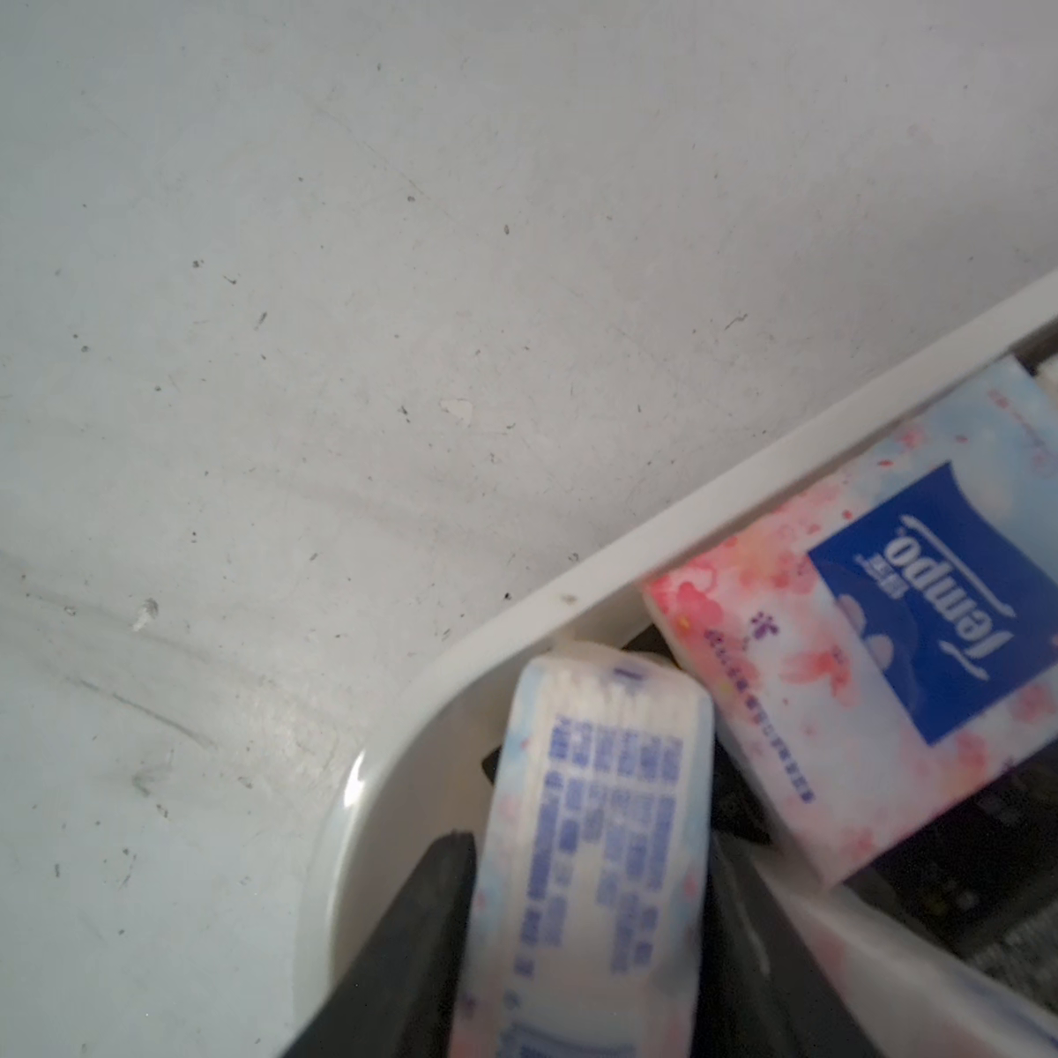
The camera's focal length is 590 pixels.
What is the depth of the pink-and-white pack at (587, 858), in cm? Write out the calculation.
True size ~ 2.9 cm
Edge pixels: (481, 846), (706, 873)
Size in pixels = sqrt((706 - 481)**2 + (873 - 846)**2) = 227 px
Depth = focal length * true size / size in pixels = 590 * 2.9 / 227 = 7.5 cm
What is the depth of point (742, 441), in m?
0.153
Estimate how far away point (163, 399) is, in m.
0.157
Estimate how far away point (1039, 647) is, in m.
0.091
